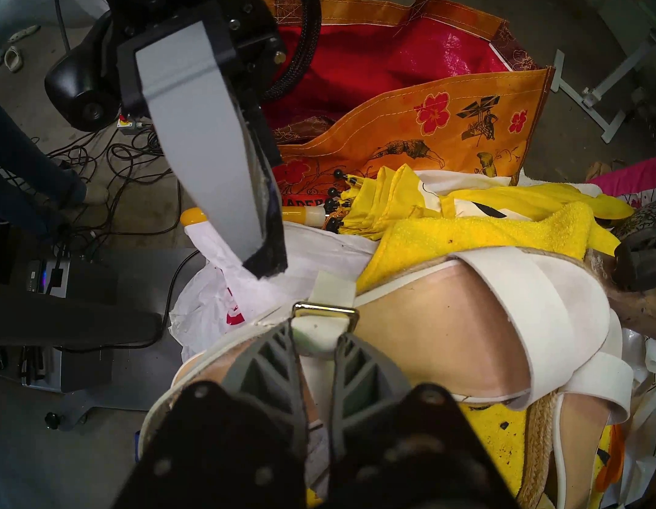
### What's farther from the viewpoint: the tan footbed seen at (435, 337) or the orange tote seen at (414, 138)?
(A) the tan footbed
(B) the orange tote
(B) the orange tote

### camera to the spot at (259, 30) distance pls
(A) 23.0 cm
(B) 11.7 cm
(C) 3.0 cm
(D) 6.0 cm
(B) 11.7 cm

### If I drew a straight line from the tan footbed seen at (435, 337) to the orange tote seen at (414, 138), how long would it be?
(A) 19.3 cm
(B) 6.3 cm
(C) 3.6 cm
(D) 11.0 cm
(A) 19.3 cm

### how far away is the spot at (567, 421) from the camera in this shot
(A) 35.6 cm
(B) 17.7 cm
(B) 17.7 cm

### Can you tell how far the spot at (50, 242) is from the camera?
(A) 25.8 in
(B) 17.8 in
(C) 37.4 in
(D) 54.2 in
(C) 37.4 in

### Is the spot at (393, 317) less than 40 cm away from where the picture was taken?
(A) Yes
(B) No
(A) Yes

